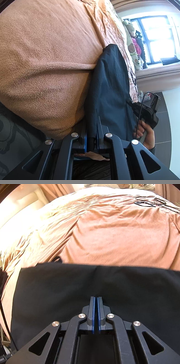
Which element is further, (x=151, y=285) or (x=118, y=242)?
(x=118, y=242)

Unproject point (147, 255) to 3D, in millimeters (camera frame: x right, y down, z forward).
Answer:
(112, -37, 144)

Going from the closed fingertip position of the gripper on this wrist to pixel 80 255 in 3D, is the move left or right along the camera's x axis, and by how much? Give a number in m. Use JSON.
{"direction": "left", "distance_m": 0.034}

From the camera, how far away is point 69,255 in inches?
8.46

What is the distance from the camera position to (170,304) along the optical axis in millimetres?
80

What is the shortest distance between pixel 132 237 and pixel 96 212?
0.625 feet

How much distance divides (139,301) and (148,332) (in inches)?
2.44

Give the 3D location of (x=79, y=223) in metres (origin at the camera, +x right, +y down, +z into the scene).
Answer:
(-0.040, -0.180, 0.275)

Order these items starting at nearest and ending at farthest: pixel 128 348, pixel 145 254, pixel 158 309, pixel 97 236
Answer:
1. pixel 128 348
2. pixel 158 309
3. pixel 145 254
4. pixel 97 236

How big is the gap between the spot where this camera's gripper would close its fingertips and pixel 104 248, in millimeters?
117

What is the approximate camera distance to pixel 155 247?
5.70 inches

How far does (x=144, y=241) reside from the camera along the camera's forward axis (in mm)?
160

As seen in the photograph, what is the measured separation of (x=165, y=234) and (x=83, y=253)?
22.4 centimetres

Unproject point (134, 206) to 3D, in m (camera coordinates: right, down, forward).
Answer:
(0.167, -0.272, 0.238)

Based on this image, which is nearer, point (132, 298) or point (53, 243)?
point (132, 298)

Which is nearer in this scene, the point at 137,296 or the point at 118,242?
the point at 137,296

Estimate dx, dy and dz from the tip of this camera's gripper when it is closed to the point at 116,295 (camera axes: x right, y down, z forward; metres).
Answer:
(0.028, -0.010, -0.006)

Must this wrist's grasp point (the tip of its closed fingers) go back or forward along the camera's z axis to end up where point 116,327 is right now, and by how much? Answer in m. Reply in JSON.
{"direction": "back", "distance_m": 0.066}

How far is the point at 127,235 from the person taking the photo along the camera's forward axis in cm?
18.3

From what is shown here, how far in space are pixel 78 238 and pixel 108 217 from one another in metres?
0.12

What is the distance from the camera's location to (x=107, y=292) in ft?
0.42

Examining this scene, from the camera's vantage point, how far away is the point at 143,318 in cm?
9.4

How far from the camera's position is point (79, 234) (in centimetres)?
24.4

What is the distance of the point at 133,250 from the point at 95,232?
0.384ft

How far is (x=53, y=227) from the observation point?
1.141 feet

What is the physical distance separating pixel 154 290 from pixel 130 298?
0.04 meters

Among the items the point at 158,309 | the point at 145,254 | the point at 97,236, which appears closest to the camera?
the point at 158,309
